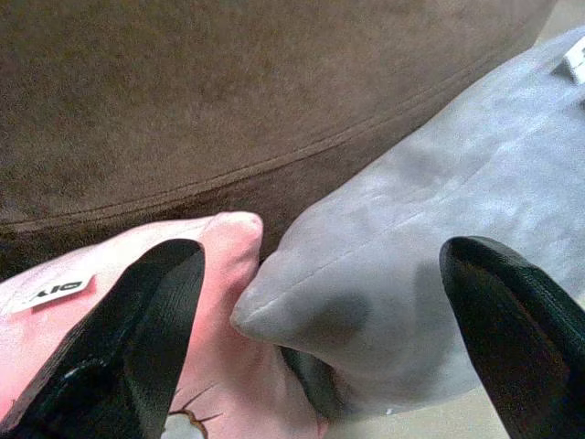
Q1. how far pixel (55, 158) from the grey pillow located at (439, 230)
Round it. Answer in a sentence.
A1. Measured in 3D, the distance from pixel (55, 158) to the grey pillow located at (439, 230) is 0.18m.

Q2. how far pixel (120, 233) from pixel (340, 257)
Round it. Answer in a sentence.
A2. Measured in 3D, the distance from pixel (120, 233) to pixel (340, 257) is 0.12m.

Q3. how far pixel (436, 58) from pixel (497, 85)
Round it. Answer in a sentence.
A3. Measured in 3D, the distance from pixel (436, 58) to pixel (497, 85) is 0.04m.

